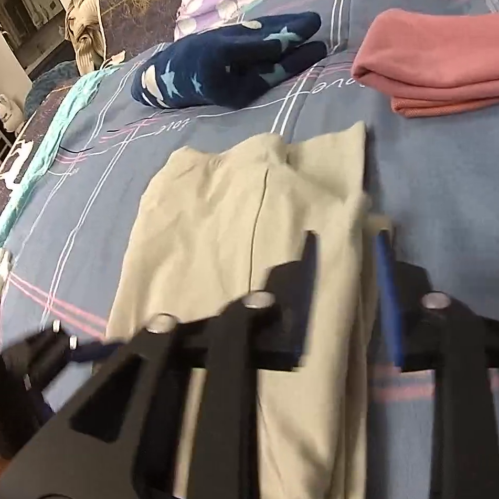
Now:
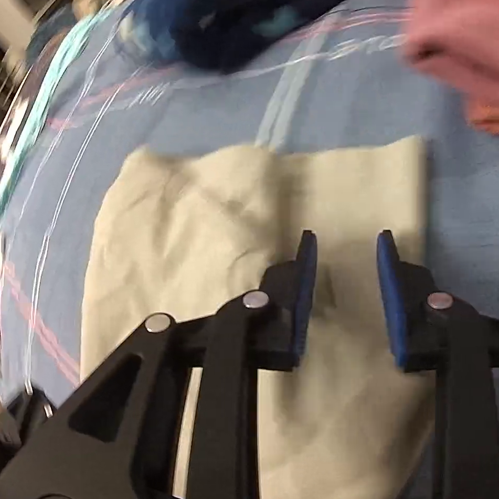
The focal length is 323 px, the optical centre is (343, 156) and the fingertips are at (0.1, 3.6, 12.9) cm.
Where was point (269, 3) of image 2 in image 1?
[271, 59]
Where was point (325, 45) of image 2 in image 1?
[310, 86]
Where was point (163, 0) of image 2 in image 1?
[193, 53]
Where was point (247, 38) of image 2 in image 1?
[256, 83]
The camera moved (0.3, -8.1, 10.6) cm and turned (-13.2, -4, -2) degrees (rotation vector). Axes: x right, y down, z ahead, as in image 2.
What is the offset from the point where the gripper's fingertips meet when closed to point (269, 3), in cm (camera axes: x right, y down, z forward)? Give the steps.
In image 1: (271, 59)
Lens distortion: too large to triangulate
Depth by eye ≈ 25.8 cm
Right of the camera ≈ -6.5 cm
Down from the camera ≈ -13.6 cm
From the fingertips = (right, down, depth) - fingertips = (-6.5, -13.6, 25.8) - (0.1, 3.6, 12.9) = (-6.6, -17.2, 12.9) cm
Is that point where the fingertips would close? no
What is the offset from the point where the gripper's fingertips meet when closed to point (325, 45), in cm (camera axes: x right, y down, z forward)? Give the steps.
In image 1: (310, 86)
Lens distortion: small
With the camera's turn undone = (310, 86) rotated by (13.2, 4, 2) degrees = (335, 2)
Parallax in y = 2 - 45 = -43 px
Pixels from centre = 2 - 156 = -154 px
Depth = (focal length × move down - pixels from centre × move ahead) / parallax = (323 × (-8.1) - (-154) × 10.6) / (-43) = (-2616.3 - (-1632.4)) / (-43) = -983.9 / (-43) = 22.9 cm
Right of the camera ≈ -1.3 cm
Down from the camera ≈ -8.2 cm
From the fingertips = (right, down, depth) - fingertips = (-1.3, -8.2, 22.9) - (0.1, 3.6, 12.9) = (-1.4, -11.8, 10.0) cm
Is that point where the fingertips would close? no
